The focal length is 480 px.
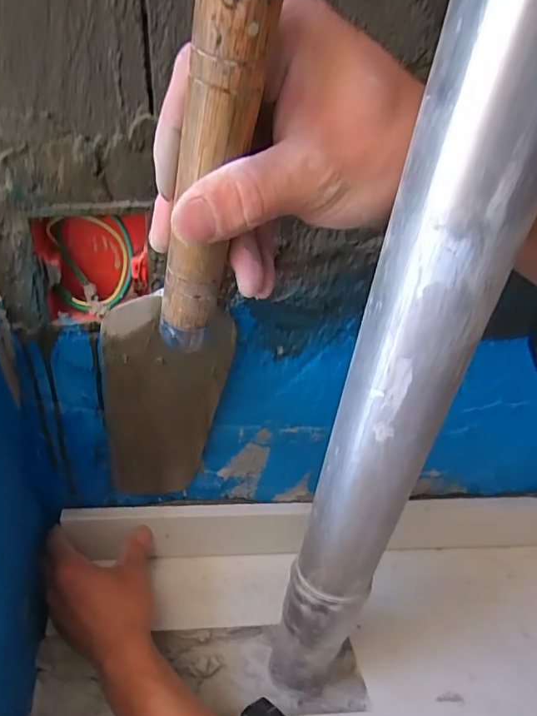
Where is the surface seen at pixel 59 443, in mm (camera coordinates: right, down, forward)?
(-184, 75, 391)

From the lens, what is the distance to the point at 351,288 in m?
0.39

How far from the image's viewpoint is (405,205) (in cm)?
21.3

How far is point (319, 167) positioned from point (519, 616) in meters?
0.46

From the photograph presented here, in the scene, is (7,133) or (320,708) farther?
(320,708)

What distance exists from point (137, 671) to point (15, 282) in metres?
0.28

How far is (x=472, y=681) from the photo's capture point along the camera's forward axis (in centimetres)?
39.6

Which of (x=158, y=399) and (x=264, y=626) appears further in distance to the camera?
(x=264, y=626)

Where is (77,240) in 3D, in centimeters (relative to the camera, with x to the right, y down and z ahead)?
(-14.7, -8.5, 37.2)

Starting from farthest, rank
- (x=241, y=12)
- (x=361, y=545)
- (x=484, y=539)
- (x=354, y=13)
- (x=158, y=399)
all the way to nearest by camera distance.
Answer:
(x=484, y=539), (x=158, y=399), (x=354, y=13), (x=361, y=545), (x=241, y=12)

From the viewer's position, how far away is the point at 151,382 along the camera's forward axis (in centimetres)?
36.4

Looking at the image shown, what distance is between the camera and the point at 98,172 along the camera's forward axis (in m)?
0.32

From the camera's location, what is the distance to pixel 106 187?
322mm

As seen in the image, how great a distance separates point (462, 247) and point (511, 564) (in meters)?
0.45

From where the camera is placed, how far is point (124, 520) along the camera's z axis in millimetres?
425

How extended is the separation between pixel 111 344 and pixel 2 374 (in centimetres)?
9.5

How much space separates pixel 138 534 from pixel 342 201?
13.64 inches

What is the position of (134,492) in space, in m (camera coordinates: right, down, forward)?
(-0.129, 0.130, 0.431)

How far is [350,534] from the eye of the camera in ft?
0.91

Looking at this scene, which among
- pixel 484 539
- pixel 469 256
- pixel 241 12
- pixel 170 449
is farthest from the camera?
pixel 484 539

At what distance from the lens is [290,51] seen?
0.22 metres

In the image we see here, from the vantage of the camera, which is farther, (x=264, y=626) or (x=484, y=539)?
(x=484, y=539)

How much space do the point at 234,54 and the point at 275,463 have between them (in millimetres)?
333
